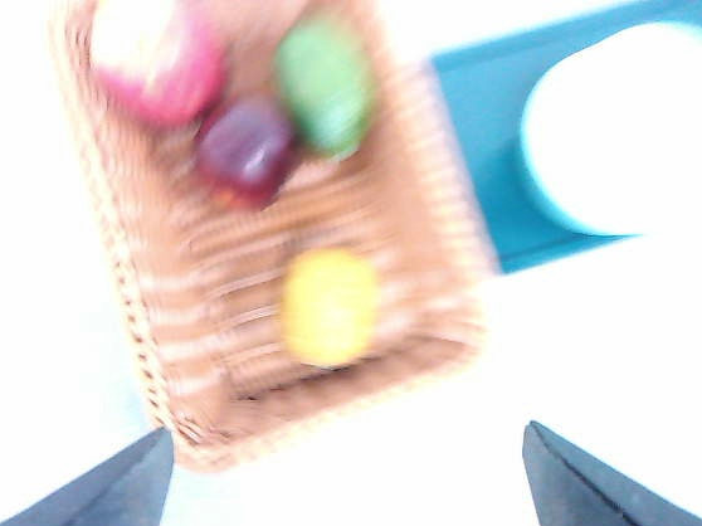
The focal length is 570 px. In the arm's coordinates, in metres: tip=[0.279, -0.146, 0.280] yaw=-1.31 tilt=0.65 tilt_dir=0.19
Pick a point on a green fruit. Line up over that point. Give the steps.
Green fruit: pixel (325, 78)
Going straight down, the gripper lands at: (334, 462)
Offset right in the image ≈ -0.007 m
Offset up in the image ≈ 0.223 m
Image right, in the arm's axes = (cos(yaw), sin(yaw)) = (cos(-1.31), sin(-1.31)) = (0.258, -0.966)
Image up, in the arm's axes = (-sin(yaw), cos(yaw)) = (0.966, 0.258)
Move = offset right × image right + offset up × image up = -0.007 × (0.258, -0.966) + 0.223 × (0.966, 0.258) = (0.214, 0.064) m
New position = tip + move = (0.279, -0.146) + (0.214, 0.064) = (0.493, -0.082) m
Distance to move = √(0.214² + 0.064²) = 0.223 m
Lined up before moving (within 0.02 m)? 0.223 ≥ 0.02, so no
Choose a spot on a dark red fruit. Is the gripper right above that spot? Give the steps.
Dark red fruit: pixel (247, 144)
Going straight down, the gripper lands at: (334, 462)
Offset right in the image ≈ -0.052 m
Offset up in the image ≈ 0.177 m
Image right, in the arm's axes = (cos(yaw), sin(yaw)) = (cos(-1.31), sin(-1.31)) = (0.258, -0.966)
Image up, in the arm's axes = (-sin(yaw), cos(yaw)) = (0.966, 0.258)
Move = offset right × image right + offset up × image up = -0.052 × (0.258, -0.966) + 0.177 × (0.966, 0.258) = (0.158, 0.096) m
New position = tip + move = (0.279, -0.146) + (0.158, 0.096) = (0.437, -0.050) m
Distance to move = √(0.158² + 0.096²) = 0.185 m
Lined up (within 0.02 m)? 0.185 ≥ 0.02, so no
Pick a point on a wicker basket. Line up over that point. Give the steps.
Wicker basket: pixel (196, 267)
Going straight down, the gripper lands at: (334, 462)
Offset right in the image ≈ -0.091 m
Offset up in the image ≈ 0.125 m
Image right, in the arm's axes = (cos(yaw), sin(yaw)) = (cos(-1.31), sin(-1.31)) = (0.258, -0.966)
Image up, in the arm's axes = (-sin(yaw), cos(yaw)) = (0.966, 0.258)
Move = offset right × image right + offset up × image up = -0.091 × (0.258, -0.966) + 0.125 × (0.966, 0.258) = (0.097, 0.120) m
New position = tip + move = (0.279, -0.146) + (0.097, 0.120) = (0.376, -0.026) m
Distance to move = √(0.097² + 0.120²) = 0.154 m
Lined up before moving (within 0.02 m)? 0.154 ≥ 0.02, so no
